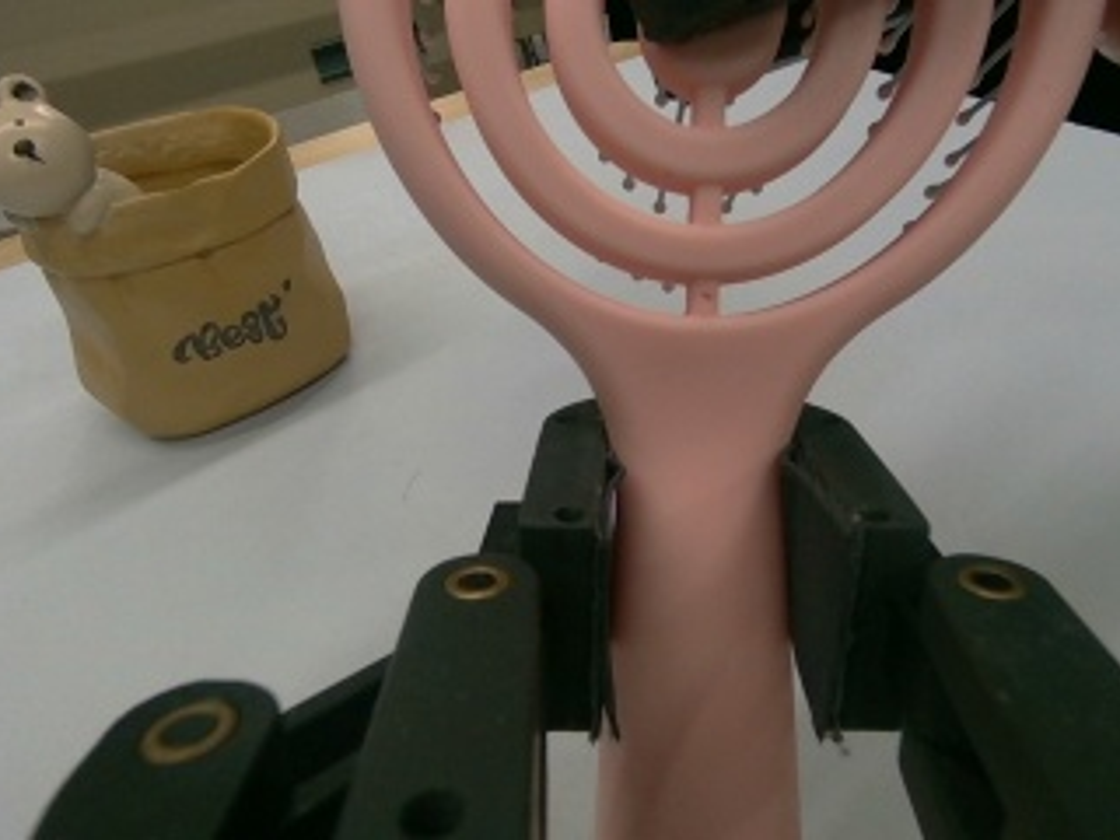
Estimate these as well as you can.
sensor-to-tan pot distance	21.6 cm
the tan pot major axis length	10.1 cm
